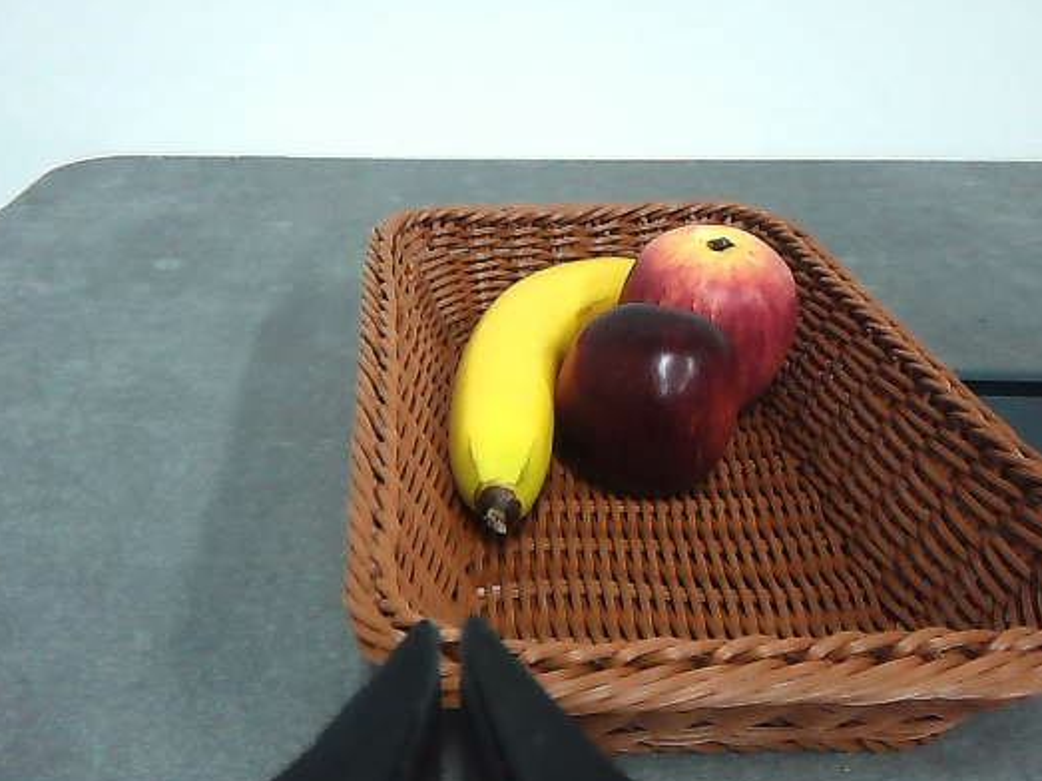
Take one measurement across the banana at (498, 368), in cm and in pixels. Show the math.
Actual size ≈ 3.7 cm
Edge pixels: (463, 354), (555, 391)
Size in pixels = sqrt((555 - 463)^2 + (391 - 354)^2) = 99 px
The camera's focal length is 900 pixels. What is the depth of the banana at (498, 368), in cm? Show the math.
Distance = focal length * actual size / size in pixels = 900 * 3.7 / 99 = 33.6 cm
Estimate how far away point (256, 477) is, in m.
0.35
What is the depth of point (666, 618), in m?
0.27
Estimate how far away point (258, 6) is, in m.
0.63
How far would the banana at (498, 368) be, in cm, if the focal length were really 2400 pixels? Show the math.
Distance = focal length * actual size / size in pixels = 2400 * 3.7 / 99 = 89.7 cm
